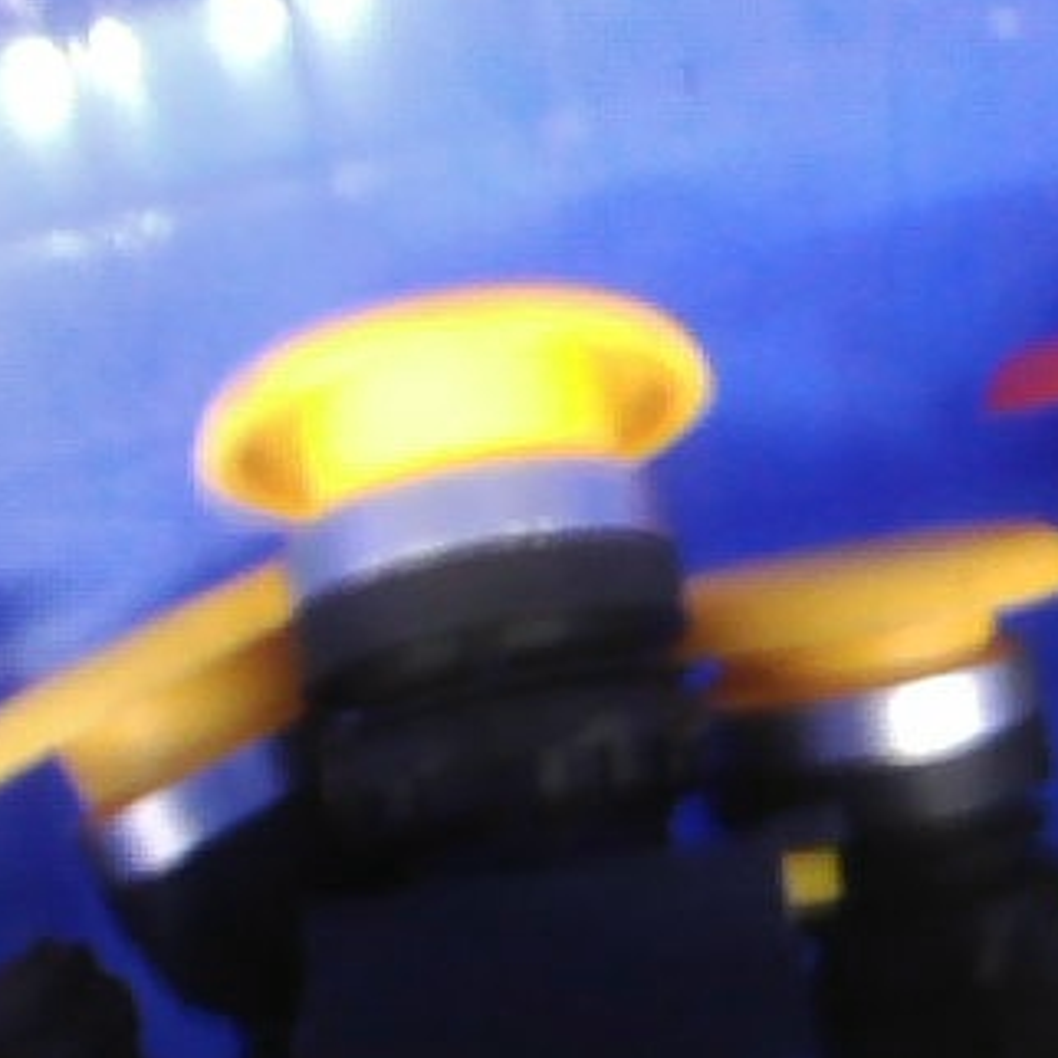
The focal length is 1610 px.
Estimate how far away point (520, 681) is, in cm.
10.9
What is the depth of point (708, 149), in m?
0.15
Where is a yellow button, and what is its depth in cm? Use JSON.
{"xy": [415, 389], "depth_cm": 11.1}
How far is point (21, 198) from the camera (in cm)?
15.8
